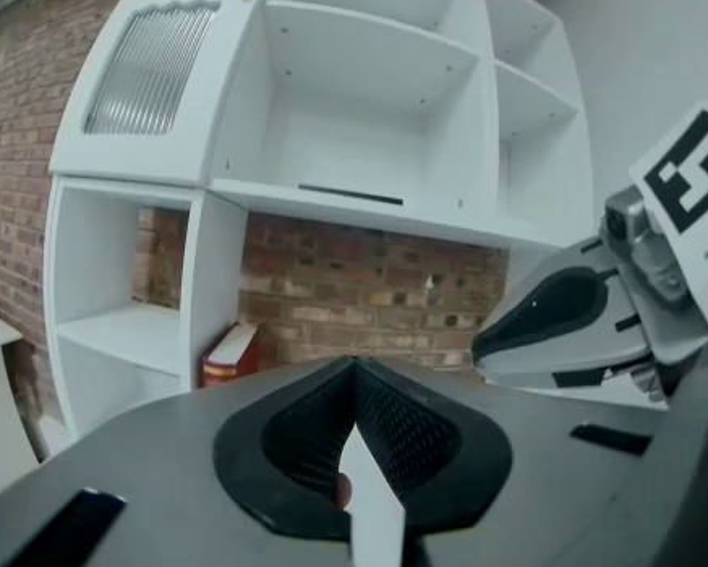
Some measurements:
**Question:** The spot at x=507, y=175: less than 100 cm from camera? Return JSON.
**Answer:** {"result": true}

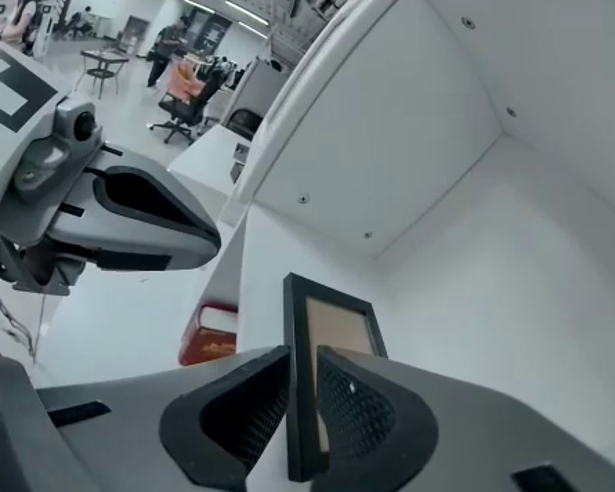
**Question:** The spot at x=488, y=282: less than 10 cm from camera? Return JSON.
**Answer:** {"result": false}

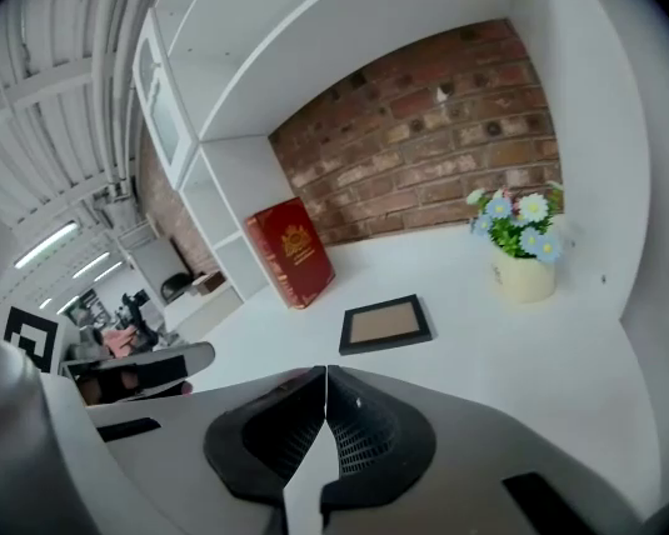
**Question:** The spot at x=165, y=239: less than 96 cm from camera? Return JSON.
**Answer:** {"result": false}

